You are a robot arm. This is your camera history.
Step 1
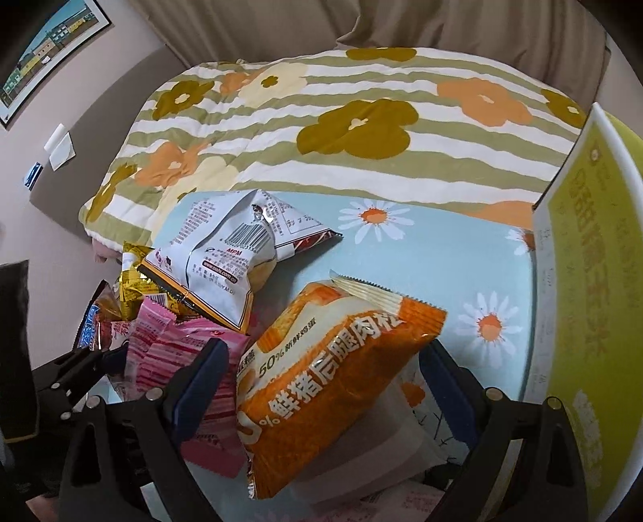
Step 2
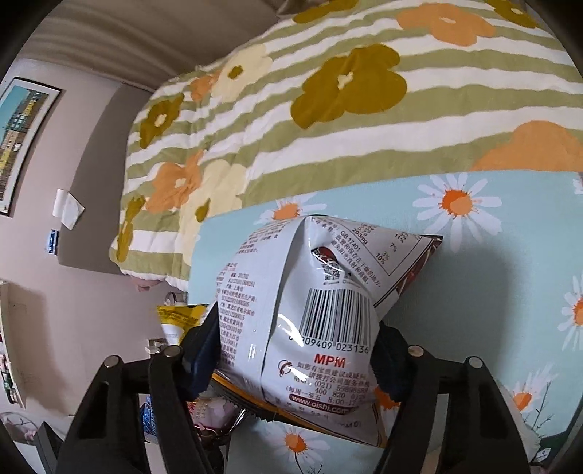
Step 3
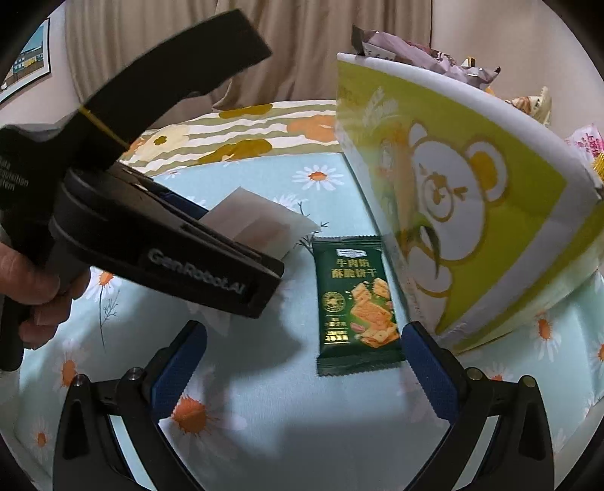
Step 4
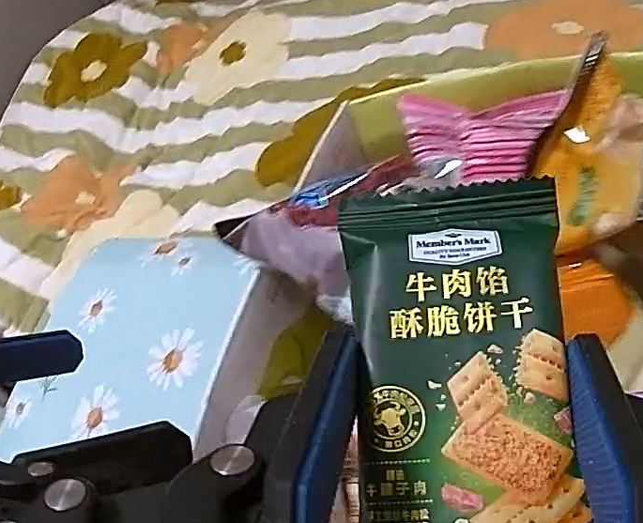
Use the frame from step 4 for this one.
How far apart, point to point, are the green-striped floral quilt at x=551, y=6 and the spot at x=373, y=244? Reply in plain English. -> Straight-line distance, the green-striped floral quilt at x=551, y=6 to the spot at x=373, y=244: 95.7 centimeters.
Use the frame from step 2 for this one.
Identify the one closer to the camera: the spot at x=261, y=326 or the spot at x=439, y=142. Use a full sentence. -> Measured from the camera, the closer of the spot at x=261, y=326 and the spot at x=439, y=142 is the spot at x=261, y=326.
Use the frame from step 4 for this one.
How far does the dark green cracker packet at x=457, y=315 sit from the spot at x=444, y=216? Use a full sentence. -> Going straight from the spot at x=444, y=216 to the dark green cracker packet at x=457, y=315 covers 2.3 centimeters.
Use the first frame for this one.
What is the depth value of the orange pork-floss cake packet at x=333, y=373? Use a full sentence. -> Seen from the camera, the orange pork-floss cake packet at x=333, y=373 lies at a depth of 9.2 centimeters.
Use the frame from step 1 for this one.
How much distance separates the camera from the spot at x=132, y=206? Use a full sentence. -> As far as I can tell, the spot at x=132, y=206 is 54.1 centimeters from the camera.
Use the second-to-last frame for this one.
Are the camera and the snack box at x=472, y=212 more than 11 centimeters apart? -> no
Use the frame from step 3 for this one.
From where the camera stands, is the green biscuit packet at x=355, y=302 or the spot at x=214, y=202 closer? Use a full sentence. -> Of the green biscuit packet at x=355, y=302 and the spot at x=214, y=202, the lower depth value goes to the green biscuit packet at x=355, y=302.
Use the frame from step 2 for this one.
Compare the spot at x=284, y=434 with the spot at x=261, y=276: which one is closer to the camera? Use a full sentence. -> Between the spot at x=284, y=434 and the spot at x=261, y=276, the one closer to the camera is the spot at x=261, y=276.
